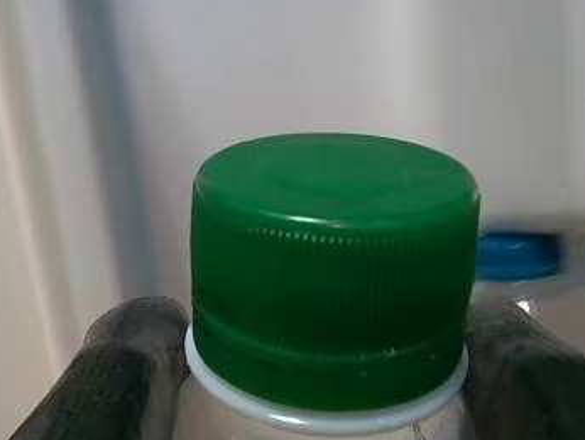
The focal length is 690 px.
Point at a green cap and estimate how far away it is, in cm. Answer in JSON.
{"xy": [335, 239], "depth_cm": 6.1}
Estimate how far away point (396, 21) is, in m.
0.20
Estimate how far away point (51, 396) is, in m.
0.07
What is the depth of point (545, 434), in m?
0.06
